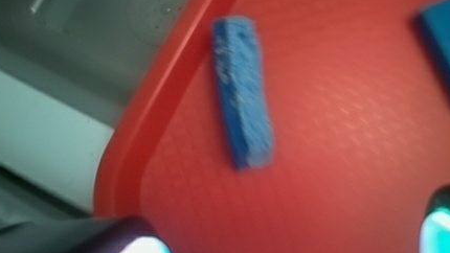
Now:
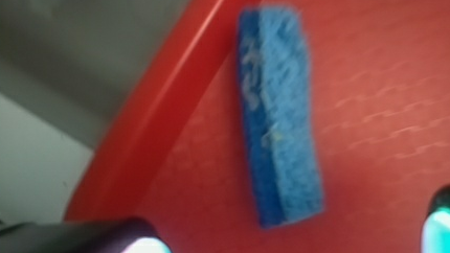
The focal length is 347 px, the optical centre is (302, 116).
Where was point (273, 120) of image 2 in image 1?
[239, 90]
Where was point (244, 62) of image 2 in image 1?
[217, 53]
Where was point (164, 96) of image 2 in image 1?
[164, 81]
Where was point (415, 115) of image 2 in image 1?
[341, 88]
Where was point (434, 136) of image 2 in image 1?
[355, 101]
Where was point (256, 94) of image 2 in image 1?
[227, 74]
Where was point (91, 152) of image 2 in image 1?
[111, 130]
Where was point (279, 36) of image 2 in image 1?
[241, 35]
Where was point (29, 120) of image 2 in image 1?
[60, 108]
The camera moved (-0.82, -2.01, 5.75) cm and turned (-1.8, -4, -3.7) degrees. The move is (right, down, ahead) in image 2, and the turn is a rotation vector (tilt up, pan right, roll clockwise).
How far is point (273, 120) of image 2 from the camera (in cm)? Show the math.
Same point in image 1: (239, 90)
Lens distortion: small
Corrected for the turn = (239, 90) rotated by (1.8, 4, 3.7) degrees = (266, 76)
Shift in y = 76 - 120 = -44 px
Pixels from centre = 76 - 116 = -40 px
Depth = (focal length · move down - pixels from centre · move ahead) / shift = (347 · (-2.01) - (-40) · 5.75) / (-44) = (-697.47 - (-230)) / (-44) = -467.47 / (-44) = 10.6 cm
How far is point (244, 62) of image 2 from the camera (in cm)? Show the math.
Same point in image 1: (217, 53)
Lens distortion: small
Corrected for the turn = (217, 53) rotated by (1.8, 4, 3.7) degrees = (246, 38)
Shift in y = 38 - 62 = -24 px
Pixels from centre = 38 - 116 = -78 px
Depth = (focal length · move down - pixels from centre · move ahead) / shift = (347 · (-2.01) - (-78) · 5.75) / (-24) = (-697.47 - (-448.5)) / (-24) = -248.97 / (-24) = 10.4 cm
